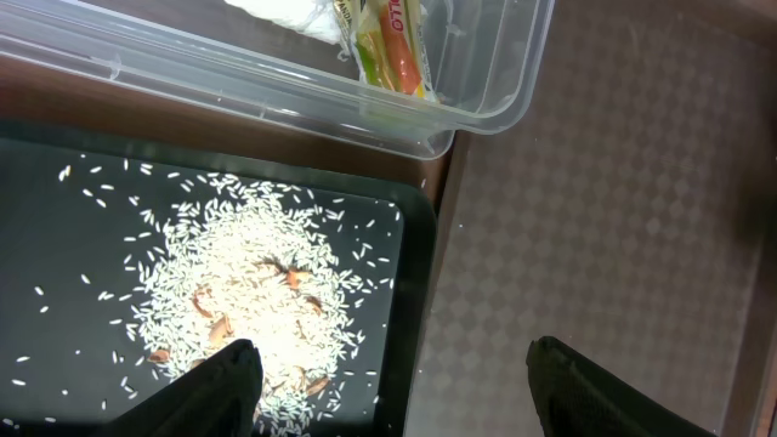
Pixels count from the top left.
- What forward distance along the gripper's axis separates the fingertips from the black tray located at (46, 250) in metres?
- 0.119 meters.
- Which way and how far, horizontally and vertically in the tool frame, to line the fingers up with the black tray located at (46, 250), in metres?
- Left: 0.194 meters and down: 0.041 meters.
